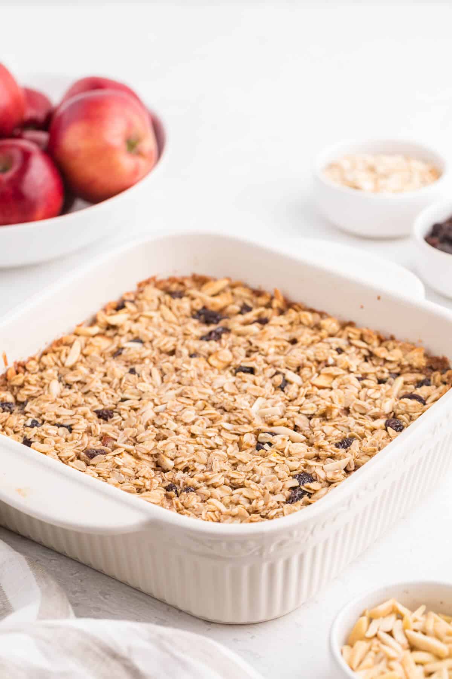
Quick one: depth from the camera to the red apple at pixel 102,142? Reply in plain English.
Approximately 927 mm.
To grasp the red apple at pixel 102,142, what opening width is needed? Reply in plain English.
Somewhere near 73 mm.
